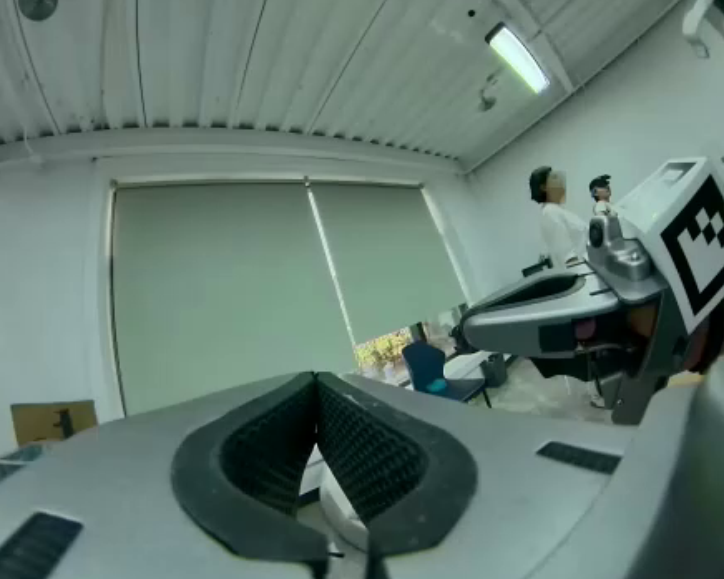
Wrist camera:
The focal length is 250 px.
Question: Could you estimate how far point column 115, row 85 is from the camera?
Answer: 0.87 m

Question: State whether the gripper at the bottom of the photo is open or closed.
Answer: Closed, tips touching

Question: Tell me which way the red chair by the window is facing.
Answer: The chair by the window is dark blue, not red.

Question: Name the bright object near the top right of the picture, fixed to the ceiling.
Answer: A ceiling light

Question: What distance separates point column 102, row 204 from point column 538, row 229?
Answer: 5.28 m

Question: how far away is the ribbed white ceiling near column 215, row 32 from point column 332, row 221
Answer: 1.99 m

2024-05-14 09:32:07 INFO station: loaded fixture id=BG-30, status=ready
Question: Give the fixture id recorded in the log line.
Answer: BG-30

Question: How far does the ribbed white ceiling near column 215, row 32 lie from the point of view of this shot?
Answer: 0.92 m

